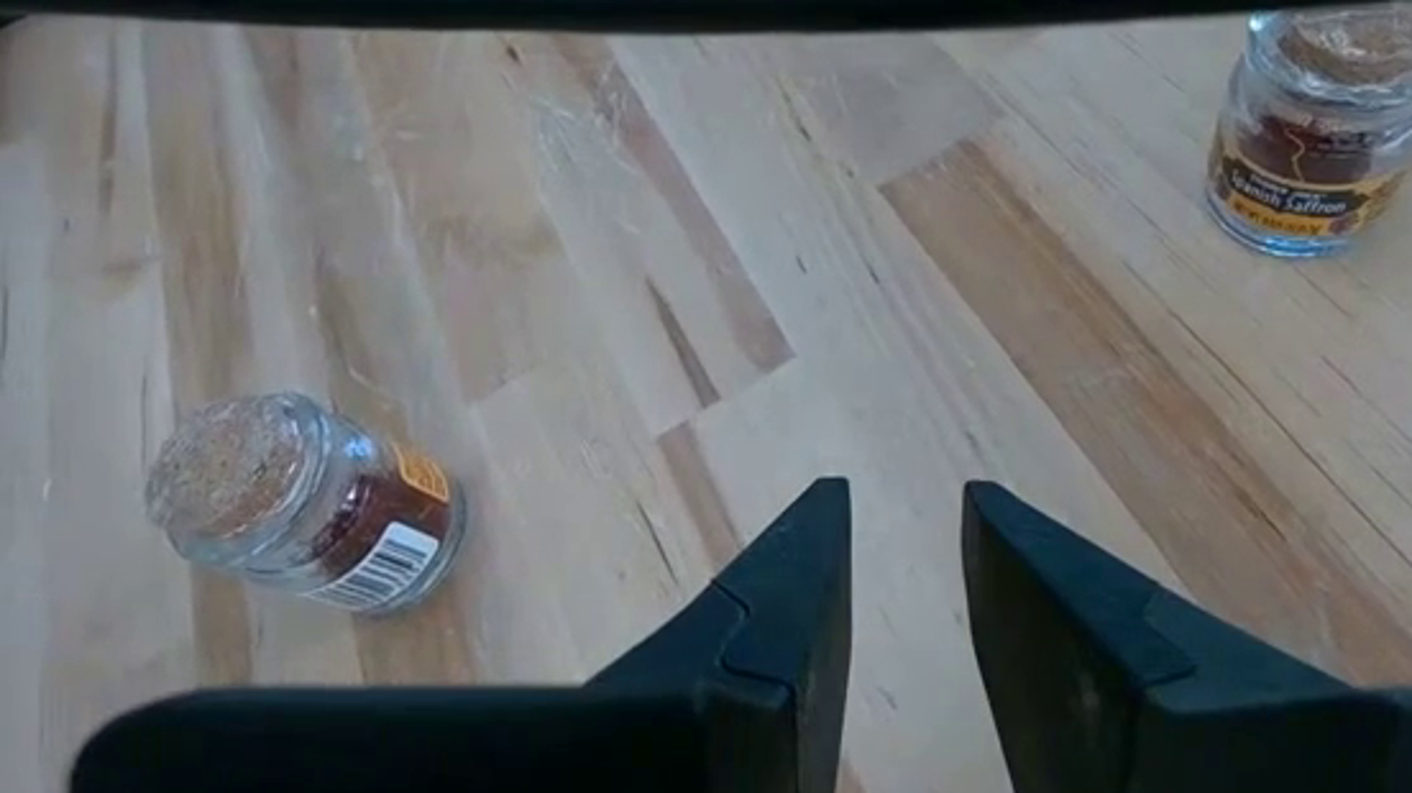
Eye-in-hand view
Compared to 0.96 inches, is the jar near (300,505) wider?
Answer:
yes
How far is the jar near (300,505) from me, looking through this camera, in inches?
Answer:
6.8 inches
